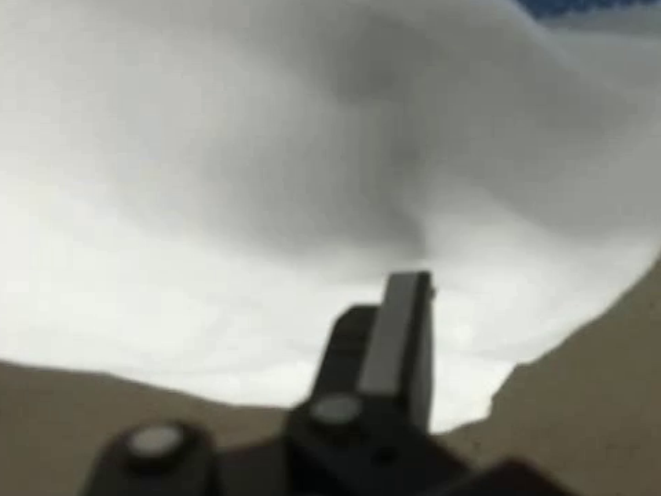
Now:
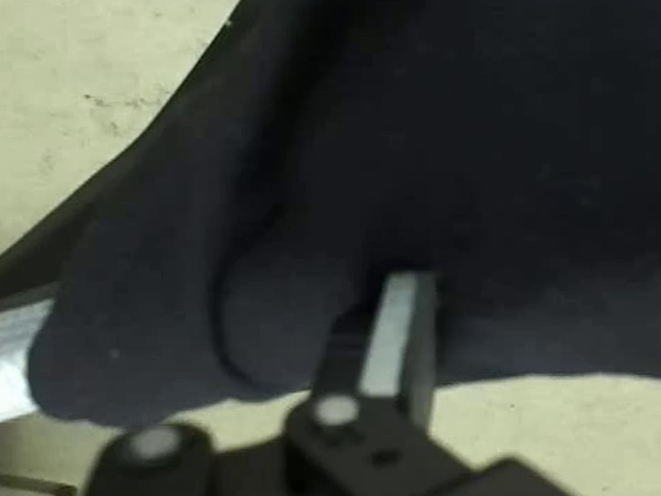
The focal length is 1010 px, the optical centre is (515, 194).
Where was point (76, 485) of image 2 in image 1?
out of view
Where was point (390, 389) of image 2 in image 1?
on the gripper
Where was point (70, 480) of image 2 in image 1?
out of view
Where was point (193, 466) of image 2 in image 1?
on the gripper
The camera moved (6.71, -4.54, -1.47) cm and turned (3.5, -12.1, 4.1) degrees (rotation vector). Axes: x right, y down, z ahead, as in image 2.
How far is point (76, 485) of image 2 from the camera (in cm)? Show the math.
Match in image 1: out of view, so can't triangulate
Depth by eye ≈ 185.6 cm
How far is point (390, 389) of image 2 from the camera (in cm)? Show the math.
Match in image 1: it moves with the camera, so can't triangulate
Depth by eye ≈ 12.1 cm
